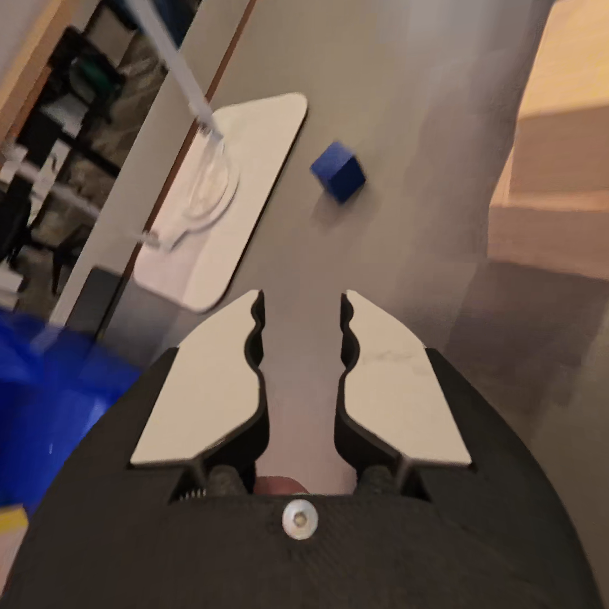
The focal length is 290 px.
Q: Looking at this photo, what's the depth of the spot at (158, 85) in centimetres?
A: 284.3 cm
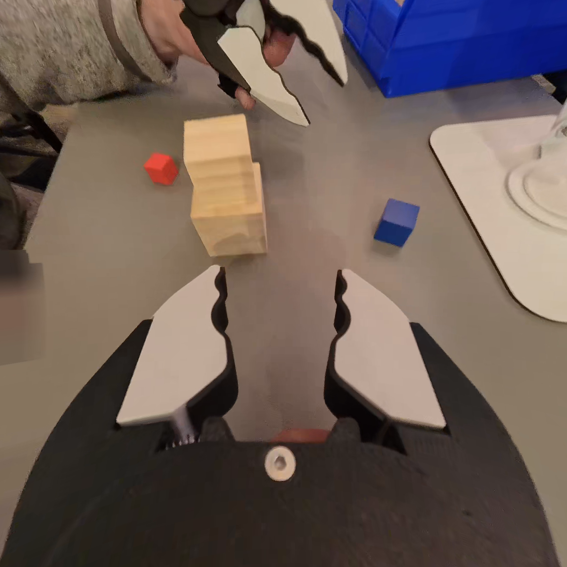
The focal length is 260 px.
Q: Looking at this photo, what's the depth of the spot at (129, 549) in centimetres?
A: 4.0 cm
